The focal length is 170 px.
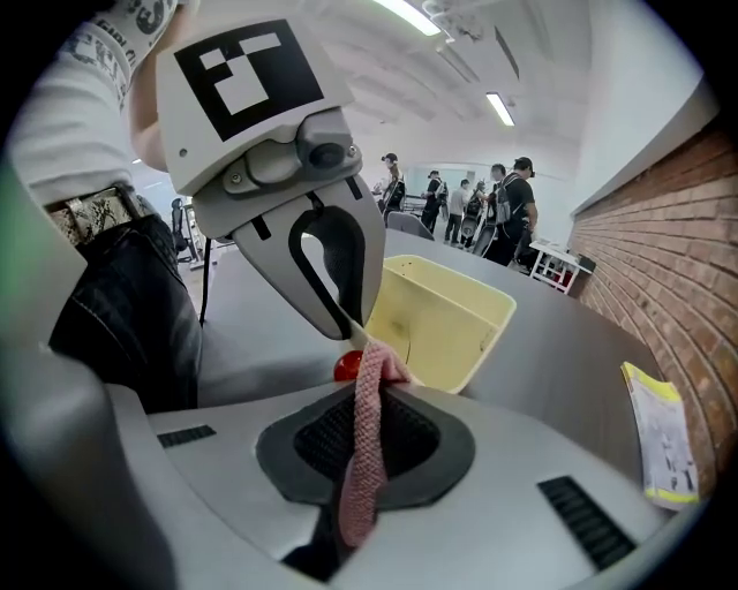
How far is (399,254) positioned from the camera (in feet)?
1.80

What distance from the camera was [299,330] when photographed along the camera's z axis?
225 millimetres

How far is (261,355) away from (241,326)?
7.3 centimetres

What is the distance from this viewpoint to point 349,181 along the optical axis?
11.3cm

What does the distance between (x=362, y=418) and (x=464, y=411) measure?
0.131 feet

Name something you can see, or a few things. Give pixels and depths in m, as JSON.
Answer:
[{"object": "pink cloth", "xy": [367, 448], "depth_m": 0.058}]

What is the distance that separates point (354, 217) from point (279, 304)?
0.730 ft

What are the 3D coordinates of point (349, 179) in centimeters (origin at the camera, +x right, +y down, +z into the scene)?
(-1.6, -8.2, 11.3)

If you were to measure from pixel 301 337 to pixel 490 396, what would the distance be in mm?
236

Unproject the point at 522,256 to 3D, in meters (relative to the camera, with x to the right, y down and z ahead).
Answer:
(2.612, -0.615, 2.417)

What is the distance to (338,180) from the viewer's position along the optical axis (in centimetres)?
10.9

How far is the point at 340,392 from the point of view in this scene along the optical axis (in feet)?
0.21

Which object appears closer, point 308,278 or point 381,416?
point 381,416

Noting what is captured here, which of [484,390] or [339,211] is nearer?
[339,211]

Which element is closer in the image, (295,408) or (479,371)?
(295,408)

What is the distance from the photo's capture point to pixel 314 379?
0.536 feet

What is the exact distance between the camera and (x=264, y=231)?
0.328 feet

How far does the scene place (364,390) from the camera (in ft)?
0.22
